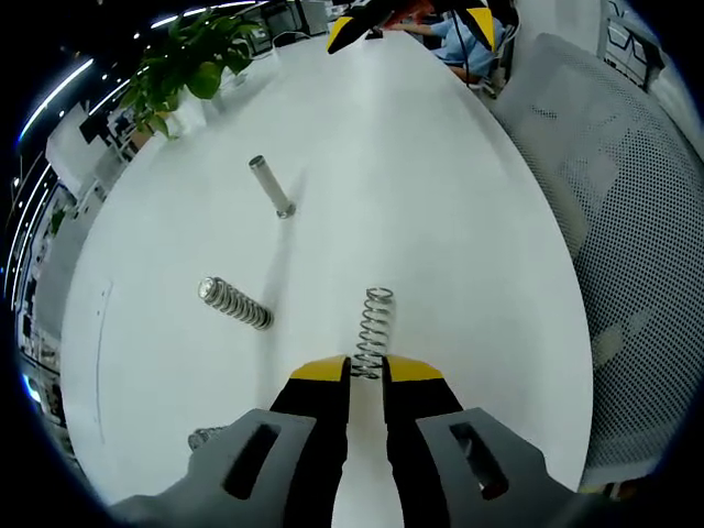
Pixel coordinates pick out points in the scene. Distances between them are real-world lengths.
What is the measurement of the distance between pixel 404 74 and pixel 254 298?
44.4 centimetres

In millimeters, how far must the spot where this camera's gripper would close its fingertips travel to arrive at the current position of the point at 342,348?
22

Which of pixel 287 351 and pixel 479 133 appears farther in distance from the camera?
pixel 479 133

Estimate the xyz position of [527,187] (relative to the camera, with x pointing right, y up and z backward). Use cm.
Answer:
(15.3, 6.4, -16.7)

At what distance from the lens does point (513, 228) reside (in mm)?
151

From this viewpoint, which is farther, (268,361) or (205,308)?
(205,308)

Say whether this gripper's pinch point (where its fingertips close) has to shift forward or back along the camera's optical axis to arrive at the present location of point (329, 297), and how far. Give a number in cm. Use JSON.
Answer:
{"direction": "forward", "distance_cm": 3.2}

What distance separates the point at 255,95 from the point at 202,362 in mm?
561

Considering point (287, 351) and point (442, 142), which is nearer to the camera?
point (287, 351)

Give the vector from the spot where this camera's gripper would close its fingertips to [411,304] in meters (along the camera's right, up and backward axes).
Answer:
(0.027, 0.030, -0.022)

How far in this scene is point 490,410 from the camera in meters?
0.097

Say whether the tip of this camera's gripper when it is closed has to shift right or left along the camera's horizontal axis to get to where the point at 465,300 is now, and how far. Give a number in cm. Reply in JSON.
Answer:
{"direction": "right", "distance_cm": 6.1}

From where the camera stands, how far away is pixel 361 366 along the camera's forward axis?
12.3cm

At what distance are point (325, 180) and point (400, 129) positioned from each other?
0.358 ft

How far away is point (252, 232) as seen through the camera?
7.35 inches

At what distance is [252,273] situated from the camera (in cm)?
16.6

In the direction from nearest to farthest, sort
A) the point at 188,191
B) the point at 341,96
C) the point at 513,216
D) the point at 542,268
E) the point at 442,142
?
the point at 542,268 → the point at 513,216 → the point at 442,142 → the point at 188,191 → the point at 341,96

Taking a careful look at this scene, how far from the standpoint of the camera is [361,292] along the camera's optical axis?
0.480ft

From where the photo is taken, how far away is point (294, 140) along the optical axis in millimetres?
251

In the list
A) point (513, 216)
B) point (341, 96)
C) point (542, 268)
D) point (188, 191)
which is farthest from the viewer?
point (341, 96)

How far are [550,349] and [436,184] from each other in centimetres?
15.5

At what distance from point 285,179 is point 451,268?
173 millimetres

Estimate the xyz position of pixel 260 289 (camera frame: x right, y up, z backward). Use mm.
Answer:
(-74, -24, -158)

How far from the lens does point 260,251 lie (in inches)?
6.91

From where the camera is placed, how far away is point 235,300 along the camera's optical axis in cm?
11.4

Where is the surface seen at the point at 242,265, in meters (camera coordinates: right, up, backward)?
(-0.096, -0.007, -0.172)

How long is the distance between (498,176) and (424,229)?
9.9 centimetres
